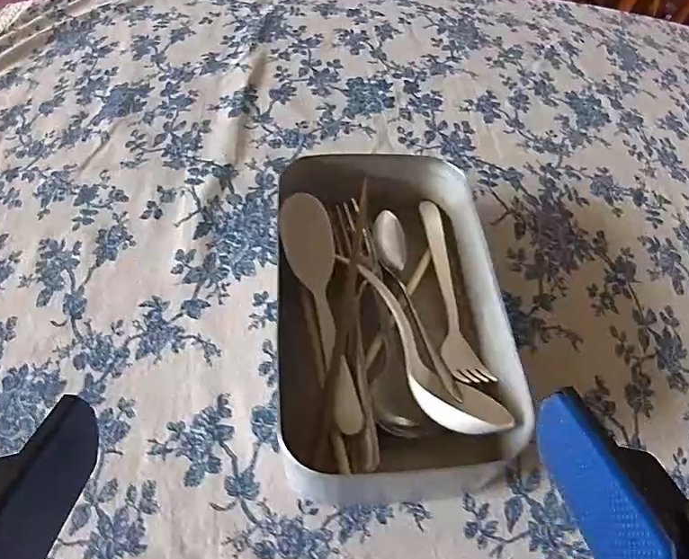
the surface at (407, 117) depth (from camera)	48 cm
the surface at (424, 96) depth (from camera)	50 cm
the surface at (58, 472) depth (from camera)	10 cm
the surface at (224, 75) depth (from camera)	50 cm
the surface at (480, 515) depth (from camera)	27 cm
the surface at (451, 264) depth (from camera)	37 cm
